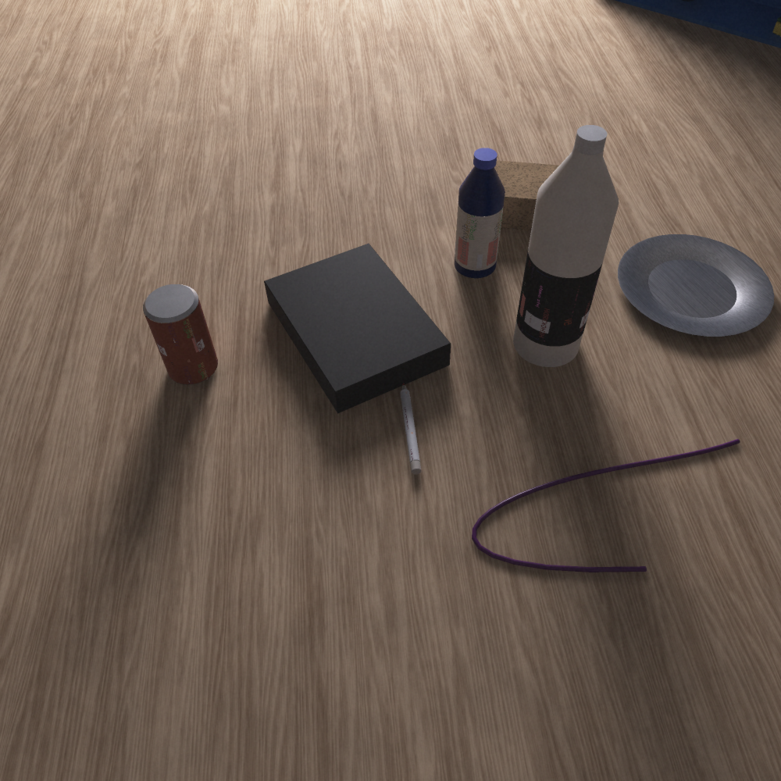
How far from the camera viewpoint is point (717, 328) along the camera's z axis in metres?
0.960

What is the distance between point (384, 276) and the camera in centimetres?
99.2

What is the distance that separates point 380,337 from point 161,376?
0.294 metres

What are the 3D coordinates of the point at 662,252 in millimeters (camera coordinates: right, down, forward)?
(404, -205, 1064)

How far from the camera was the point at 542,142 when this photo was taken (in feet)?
4.170

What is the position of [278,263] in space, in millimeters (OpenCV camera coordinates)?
(-169, -191, 1079)

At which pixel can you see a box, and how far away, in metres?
(357, 326), 0.931 metres

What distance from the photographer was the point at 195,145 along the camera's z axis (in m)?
1.285

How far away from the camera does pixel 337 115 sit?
1341 mm

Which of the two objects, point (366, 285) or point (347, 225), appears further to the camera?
point (347, 225)

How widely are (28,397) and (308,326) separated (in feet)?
1.220

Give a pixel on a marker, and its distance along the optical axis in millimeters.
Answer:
[410, 431], 863 millimeters

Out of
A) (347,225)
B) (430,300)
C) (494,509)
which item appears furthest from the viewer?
(347,225)

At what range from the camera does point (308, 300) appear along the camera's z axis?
0.965 m

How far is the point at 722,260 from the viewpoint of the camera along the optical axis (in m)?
1.050

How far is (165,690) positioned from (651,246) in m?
0.874

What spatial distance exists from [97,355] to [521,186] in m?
0.664

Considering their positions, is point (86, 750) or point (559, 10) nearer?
point (86, 750)

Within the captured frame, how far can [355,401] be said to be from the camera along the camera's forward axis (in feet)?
2.940
